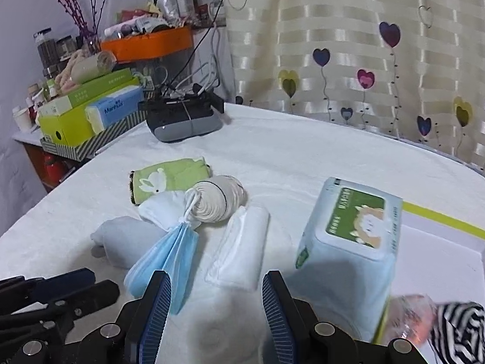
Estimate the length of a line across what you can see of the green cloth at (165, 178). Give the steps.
Actual span ≈ 10.8 cm
Edge pixels: (131, 189), (207, 165)
Span in the image = √((207 − 131)² + (189 − 165)²) = 80 px
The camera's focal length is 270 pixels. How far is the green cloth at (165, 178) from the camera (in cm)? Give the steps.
Depth = focal length × actual span / span in the image = 270 × 10.8 / 80 = 36.5 cm
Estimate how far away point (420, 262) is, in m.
0.229
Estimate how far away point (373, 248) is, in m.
0.180
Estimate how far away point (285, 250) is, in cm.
27.8
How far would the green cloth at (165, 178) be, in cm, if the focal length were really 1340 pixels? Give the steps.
Depth = focal length × actual span / span in the image = 1340 × 10.8 / 80 = 180.9 cm
